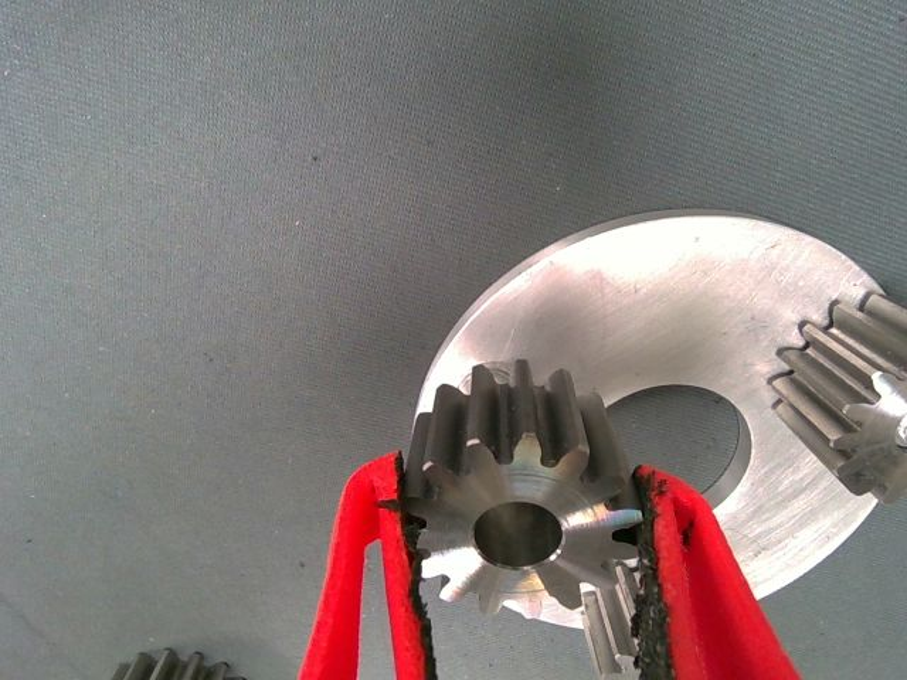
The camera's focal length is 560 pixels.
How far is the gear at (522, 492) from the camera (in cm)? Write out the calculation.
Physical size ≈ 3.3 cm
Endpoints: (420, 516), (626, 468)
Size in the image = √((626 − 420)² + (516 − 468)²) = 212 px
Distance from the camera = focal length × physical size ÷ size in the image = 560 × 3.3 ÷ 212 = 8.7 cm
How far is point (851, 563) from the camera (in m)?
0.189
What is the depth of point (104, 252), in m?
0.135
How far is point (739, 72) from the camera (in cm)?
12.2
